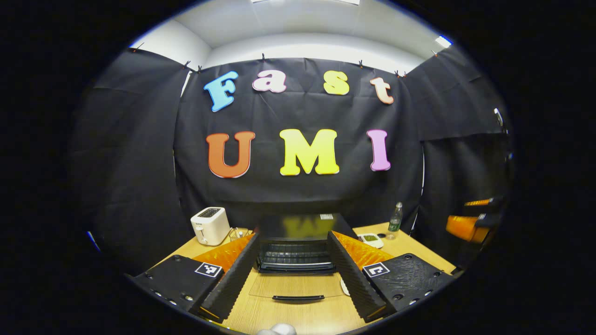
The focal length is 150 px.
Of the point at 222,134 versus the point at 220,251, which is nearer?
the point at 220,251

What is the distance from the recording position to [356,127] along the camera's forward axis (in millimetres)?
801

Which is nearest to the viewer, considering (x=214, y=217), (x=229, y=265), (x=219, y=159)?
(x=229, y=265)

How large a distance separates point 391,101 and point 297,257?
3.927ft

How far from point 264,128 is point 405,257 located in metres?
0.825

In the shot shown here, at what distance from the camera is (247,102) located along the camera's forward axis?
0.771m

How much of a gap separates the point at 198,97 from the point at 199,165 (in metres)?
0.532

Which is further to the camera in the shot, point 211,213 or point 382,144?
point 382,144

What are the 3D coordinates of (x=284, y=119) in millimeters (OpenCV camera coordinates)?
(-65, -325, 789)

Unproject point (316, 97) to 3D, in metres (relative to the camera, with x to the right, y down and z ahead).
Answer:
(0.126, -0.504, 0.800)

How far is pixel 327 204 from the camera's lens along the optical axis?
2.499 ft

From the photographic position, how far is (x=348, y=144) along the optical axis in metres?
0.799

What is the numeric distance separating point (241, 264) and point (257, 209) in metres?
0.692

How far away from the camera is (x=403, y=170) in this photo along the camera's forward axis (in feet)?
2.552

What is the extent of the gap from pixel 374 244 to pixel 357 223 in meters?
0.321

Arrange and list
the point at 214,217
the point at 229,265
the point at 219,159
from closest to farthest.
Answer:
the point at 229,265, the point at 214,217, the point at 219,159

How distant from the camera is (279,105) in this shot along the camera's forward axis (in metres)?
0.786

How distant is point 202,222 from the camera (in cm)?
46.8

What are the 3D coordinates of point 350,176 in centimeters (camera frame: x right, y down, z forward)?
(29.6, 3.6, 77.4)

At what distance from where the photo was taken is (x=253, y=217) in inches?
29.19

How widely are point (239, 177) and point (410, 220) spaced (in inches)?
46.43

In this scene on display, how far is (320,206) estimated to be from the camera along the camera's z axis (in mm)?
759

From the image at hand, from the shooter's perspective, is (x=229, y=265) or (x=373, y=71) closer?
(x=229, y=265)
